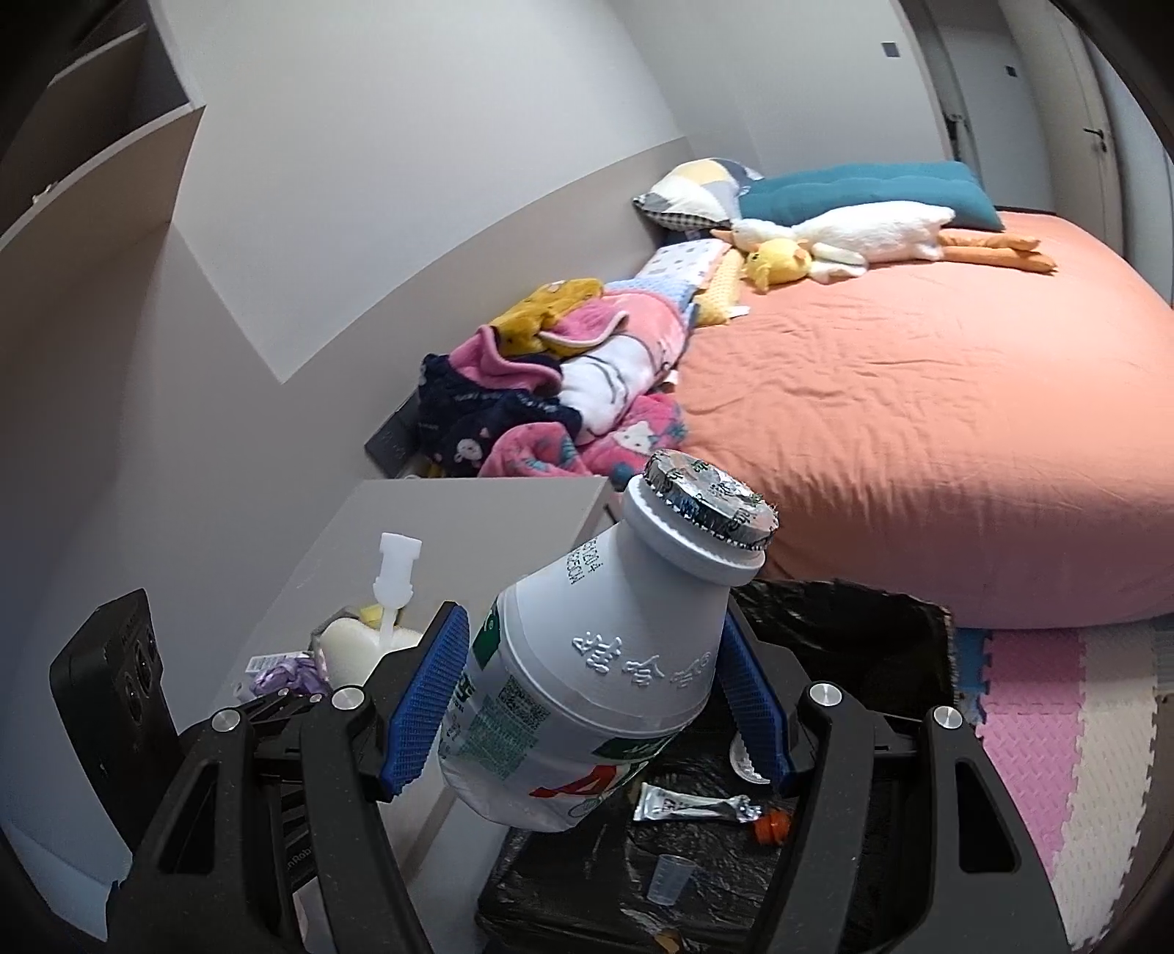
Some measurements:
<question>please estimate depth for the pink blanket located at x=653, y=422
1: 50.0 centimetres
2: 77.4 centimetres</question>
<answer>2</answer>
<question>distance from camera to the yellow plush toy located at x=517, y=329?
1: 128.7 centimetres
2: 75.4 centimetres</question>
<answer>2</answer>
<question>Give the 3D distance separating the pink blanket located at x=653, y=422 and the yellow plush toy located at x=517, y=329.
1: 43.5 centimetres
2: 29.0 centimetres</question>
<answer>2</answer>
